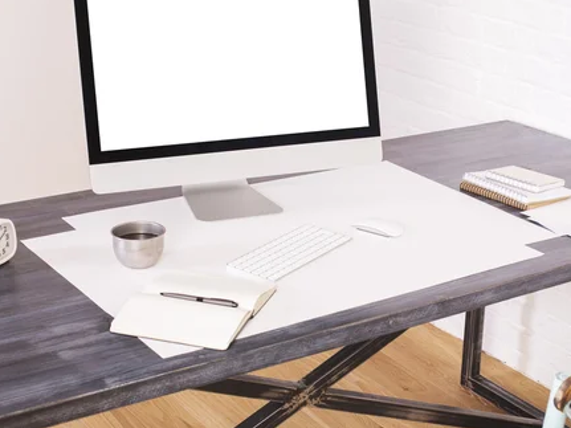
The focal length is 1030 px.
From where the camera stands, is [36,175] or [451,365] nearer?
[451,365]

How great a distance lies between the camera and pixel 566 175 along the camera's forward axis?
7.38ft

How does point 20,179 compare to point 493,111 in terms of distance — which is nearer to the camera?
point 493,111

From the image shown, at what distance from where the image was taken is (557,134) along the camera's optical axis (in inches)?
99.8

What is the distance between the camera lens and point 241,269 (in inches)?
68.8

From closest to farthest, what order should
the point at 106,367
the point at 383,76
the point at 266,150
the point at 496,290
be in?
the point at 106,367 → the point at 496,290 → the point at 266,150 → the point at 383,76

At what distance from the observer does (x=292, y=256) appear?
1.80 metres

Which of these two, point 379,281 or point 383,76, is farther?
point 383,76

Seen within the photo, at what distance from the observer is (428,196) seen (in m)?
2.11

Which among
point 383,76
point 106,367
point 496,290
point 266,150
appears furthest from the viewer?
point 383,76

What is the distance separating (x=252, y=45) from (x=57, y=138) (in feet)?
6.09

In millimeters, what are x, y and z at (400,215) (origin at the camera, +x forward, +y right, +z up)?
(2016, 226, -3)

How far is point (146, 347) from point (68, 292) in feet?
0.81

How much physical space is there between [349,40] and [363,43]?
0.03m

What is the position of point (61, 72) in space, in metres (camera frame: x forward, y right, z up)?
(3.63, -0.78, 0.50)

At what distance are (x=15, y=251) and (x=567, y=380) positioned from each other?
1.01m

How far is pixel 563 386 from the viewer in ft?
3.86

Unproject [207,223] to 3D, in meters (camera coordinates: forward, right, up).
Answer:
(1.97, -0.15, -0.02)

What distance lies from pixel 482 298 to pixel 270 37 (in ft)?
2.21

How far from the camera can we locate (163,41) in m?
1.92

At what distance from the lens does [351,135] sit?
2082 millimetres

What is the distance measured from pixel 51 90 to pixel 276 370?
1.41 m

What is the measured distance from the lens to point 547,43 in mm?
2494
